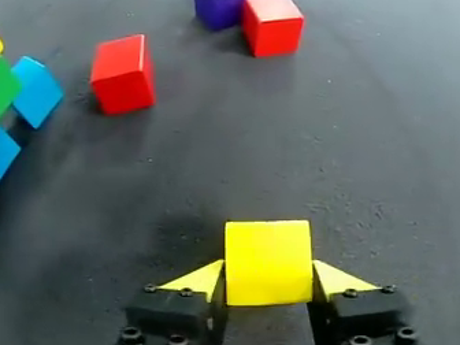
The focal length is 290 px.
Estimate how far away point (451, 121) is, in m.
0.180
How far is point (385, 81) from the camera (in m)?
0.188
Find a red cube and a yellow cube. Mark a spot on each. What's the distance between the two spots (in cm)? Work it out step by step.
Red cube: at (122, 73), depth ≈ 12.9 cm
Yellow cube: at (269, 255), depth ≈ 9.6 cm
Offset across the image ≈ 10.6 cm
Depth offset = 12.9 - 9.6 = 3.3 cm
Distance = √(offset across the image² + depth offset²) = √(10.6² + 3.3²) = 11.1 cm
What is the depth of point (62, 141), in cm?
13.9
